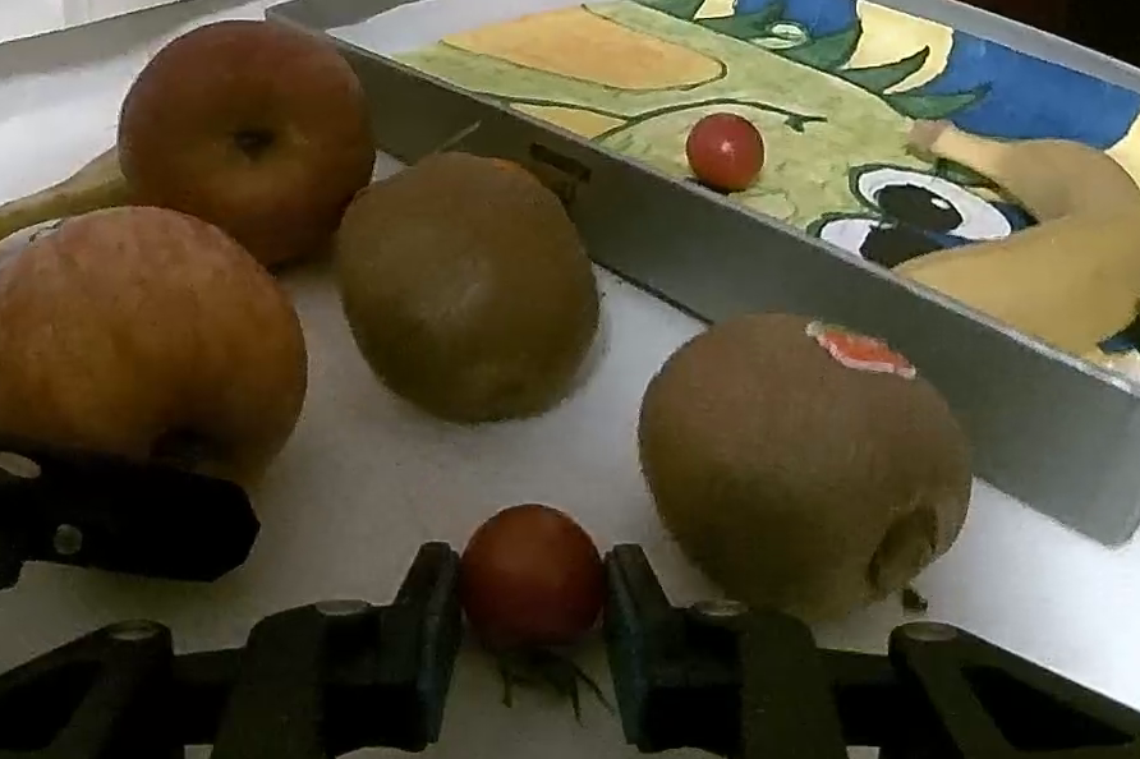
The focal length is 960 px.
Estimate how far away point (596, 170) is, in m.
0.240
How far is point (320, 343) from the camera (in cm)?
23.6
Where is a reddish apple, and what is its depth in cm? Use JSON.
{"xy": [247, 120], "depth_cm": 23.4}
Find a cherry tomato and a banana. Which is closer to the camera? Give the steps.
Cherry tomato: pixel (531, 582), depth ≈ 13.4 cm
Banana: pixel (1063, 283), depth ≈ 20.5 cm
Comparison: 13.4 < 20.5
Closer: cherry tomato
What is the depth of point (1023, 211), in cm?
28.9
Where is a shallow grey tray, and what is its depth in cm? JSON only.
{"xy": [1084, 444], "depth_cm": 16.3}
